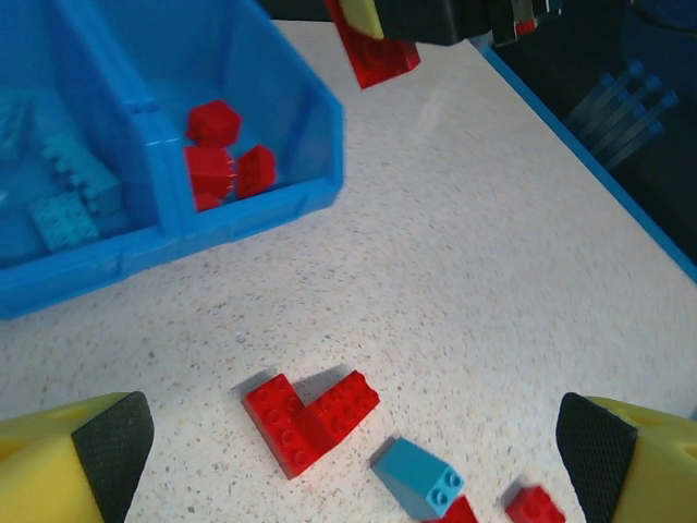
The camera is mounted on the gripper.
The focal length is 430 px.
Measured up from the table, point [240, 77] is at 4.3 cm.
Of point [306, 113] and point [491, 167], point [306, 113] is higher.
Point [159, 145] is 11.0 cm above the table.
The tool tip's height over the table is 22.8 cm.
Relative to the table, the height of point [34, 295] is 3.9 cm.
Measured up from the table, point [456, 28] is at 25.0 cm.
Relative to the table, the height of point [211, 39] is 5.1 cm.
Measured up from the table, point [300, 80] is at 10.4 cm.
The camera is 31.7 cm above the table.
